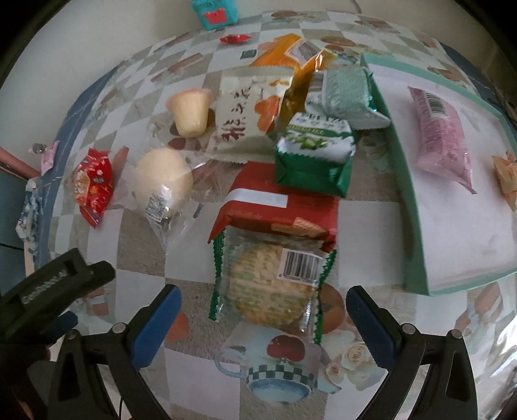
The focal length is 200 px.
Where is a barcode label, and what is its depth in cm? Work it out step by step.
Pixel: (299, 266)
Edge pixels: (296, 282), (303, 251)
Size in the image = sqrt((303 - 296)**2 + (282 - 251)**2) = 32 px
Actual size ~ 1.8 cm
Depth = focal length * actual size / size in the image = 200 * 1.8 / 32 = 11.2 cm
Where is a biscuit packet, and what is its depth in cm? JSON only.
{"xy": [250, 94], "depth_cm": 12.8}
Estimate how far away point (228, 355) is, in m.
0.123
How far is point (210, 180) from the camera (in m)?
0.155
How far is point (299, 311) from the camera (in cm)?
10.6
